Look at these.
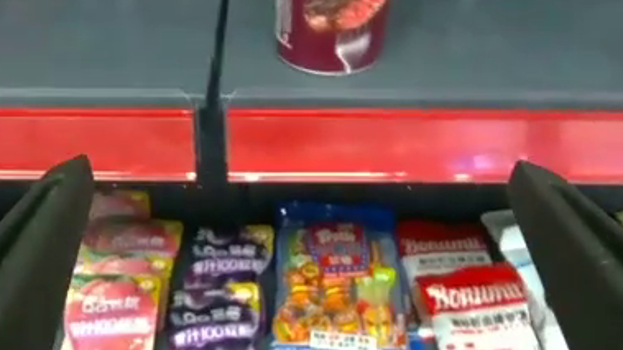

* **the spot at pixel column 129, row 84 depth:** 29.1 cm.
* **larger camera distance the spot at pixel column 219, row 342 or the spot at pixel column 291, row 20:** The spot at pixel column 219, row 342.
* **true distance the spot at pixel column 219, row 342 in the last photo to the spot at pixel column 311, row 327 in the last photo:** 10.5 cm.
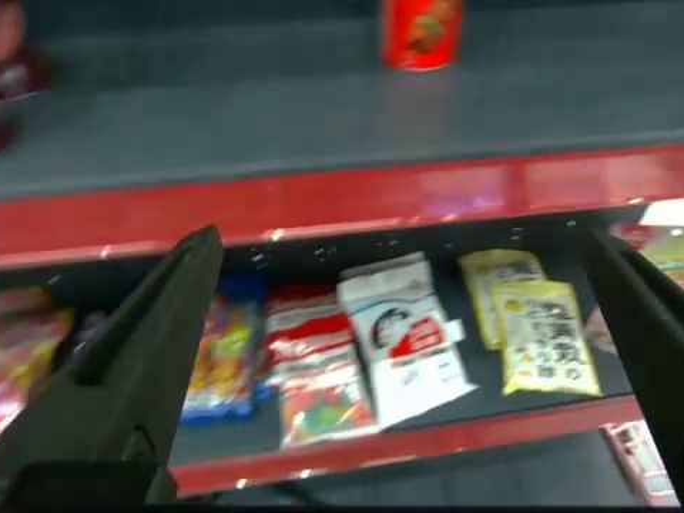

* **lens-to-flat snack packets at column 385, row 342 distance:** 64.0 cm.
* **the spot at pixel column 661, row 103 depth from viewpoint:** 34.3 cm.
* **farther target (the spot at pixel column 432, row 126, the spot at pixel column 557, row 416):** The spot at pixel column 557, row 416.
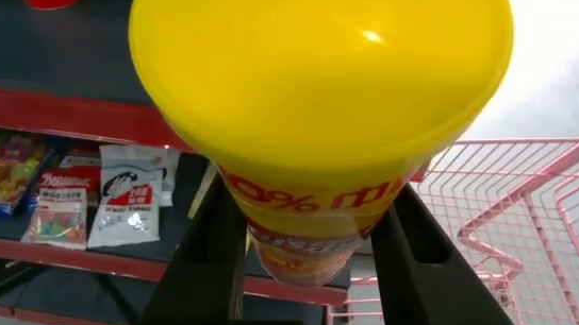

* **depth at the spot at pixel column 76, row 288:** 99.4 cm.
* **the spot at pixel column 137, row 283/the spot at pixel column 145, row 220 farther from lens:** The spot at pixel column 137, row 283.
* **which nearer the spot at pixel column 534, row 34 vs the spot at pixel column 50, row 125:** The spot at pixel column 50, row 125.
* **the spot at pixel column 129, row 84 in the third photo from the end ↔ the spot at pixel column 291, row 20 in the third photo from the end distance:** 9.6 cm.
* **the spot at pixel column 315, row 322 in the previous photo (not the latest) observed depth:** 67.2 cm.
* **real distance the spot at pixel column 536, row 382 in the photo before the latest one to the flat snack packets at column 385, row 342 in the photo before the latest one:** 21.0 cm.
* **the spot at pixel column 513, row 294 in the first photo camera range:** 64.8 cm.
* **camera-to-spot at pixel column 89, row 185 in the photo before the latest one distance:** 29.8 cm.
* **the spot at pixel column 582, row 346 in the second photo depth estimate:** 64.6 cm.
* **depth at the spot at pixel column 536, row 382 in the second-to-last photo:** 61.1 cm.
